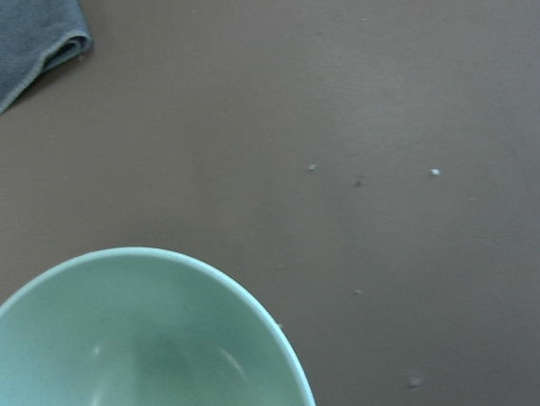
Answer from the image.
Can you estimate how far point <448, 40> is from point <133, 162>? Give it in cm. A rough figure will do.
19 cm.
Estimate how far from the lens point <417, 25> is. Give it in cm. A rough figure will do.
24 cm.
Find the distance between point <251, 53> and point <383, 122>. Give it in cm. A rough figure will do.
9 cm.
Order point <251, 53> and point <448, 40> by distance to the camera: which is closest?
Point <448, 40>.
